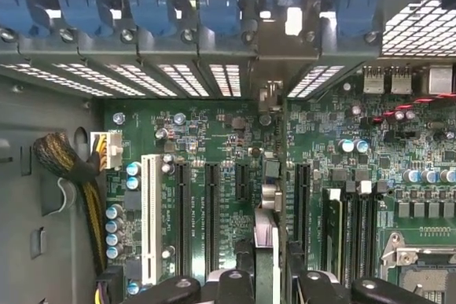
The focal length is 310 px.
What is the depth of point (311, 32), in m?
0.103
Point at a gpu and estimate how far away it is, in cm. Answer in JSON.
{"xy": [266, 238], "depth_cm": 14.1}
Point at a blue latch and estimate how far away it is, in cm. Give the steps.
Position in the image: (218, 3)
Edges: (199, 6), (238, 3)
Size in pixels = sqrt((238 - 199)^2 + (6 - 3)^2) = 39 px
Physical size: about 1.2 cm
Depth = focal length * physical size / size in pixels = 310 * 1.2 / 39 = 9.5 cm
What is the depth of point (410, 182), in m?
0.214
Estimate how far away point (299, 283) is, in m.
0.103
